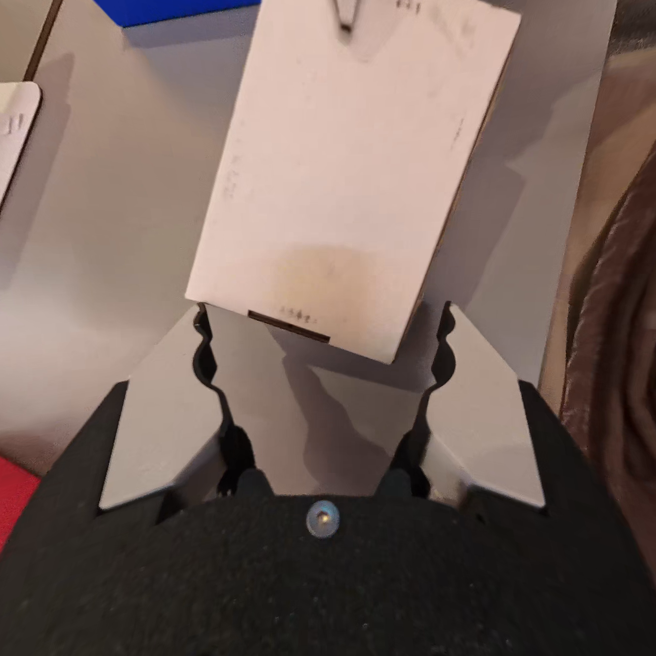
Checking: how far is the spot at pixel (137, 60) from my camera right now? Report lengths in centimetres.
Depth: 29.0 cm.
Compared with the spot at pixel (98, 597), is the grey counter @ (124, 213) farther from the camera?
Yes.
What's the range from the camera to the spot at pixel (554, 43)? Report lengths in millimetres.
Estimated at 179 mm.
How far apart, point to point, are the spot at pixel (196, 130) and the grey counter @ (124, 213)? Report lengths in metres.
About 0.103 m apart.
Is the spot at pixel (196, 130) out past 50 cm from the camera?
No.
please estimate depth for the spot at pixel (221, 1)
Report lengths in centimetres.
Looks like 25.8 cm.
